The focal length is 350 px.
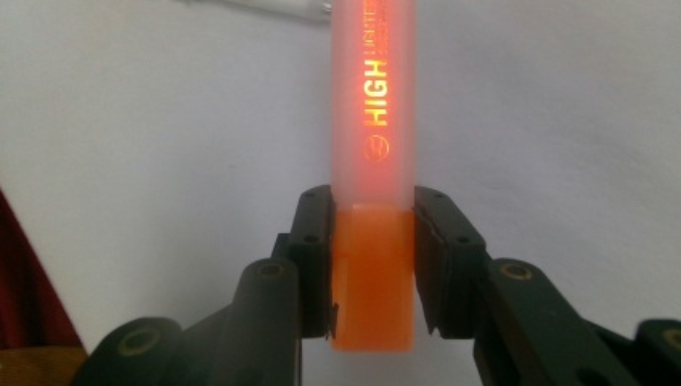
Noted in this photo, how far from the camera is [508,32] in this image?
0.160m

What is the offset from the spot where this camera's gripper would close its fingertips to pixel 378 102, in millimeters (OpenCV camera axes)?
(0, -27, -32)

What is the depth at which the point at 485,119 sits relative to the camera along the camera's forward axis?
155 mm

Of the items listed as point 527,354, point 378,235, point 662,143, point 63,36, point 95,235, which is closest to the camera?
point 527,354

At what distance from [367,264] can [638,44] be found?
167mm

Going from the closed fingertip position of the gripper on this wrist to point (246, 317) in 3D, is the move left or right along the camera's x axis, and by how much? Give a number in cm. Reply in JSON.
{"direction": "left", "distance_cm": 2.4}

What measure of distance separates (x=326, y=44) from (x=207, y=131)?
0.072m

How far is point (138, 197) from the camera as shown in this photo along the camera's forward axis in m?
0.168

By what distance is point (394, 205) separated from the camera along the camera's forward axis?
7.9cm

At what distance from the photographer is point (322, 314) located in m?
0.072

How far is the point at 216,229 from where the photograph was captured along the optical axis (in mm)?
161

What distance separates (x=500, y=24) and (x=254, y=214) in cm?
14.4

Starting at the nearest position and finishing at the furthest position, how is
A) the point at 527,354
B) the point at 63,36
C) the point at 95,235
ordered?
the point at 527,354 < the point at 95,235 < the point at 63,36

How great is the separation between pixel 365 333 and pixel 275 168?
0.101m

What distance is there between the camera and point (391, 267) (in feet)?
0.257

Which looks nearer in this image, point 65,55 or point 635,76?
point 635,76

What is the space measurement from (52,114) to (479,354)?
223mm

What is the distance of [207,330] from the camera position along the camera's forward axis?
6.0cm

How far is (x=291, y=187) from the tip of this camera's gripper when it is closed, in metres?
0.058

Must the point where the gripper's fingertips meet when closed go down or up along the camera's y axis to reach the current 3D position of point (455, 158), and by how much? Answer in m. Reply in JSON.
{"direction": "up", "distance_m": 0.021}

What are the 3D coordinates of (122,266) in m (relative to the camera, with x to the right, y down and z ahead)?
(-0.103, 0.035, 0.164)

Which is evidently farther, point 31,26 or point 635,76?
point 31,26

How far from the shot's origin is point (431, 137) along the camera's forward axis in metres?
0.157

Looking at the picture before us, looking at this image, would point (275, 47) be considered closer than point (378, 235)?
No

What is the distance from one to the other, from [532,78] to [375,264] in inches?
5.09

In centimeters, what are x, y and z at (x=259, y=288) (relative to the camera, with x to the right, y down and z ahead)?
(-1.4, 1.7, 6.2)

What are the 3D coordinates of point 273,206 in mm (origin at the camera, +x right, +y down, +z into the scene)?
(-30, 7, 160)
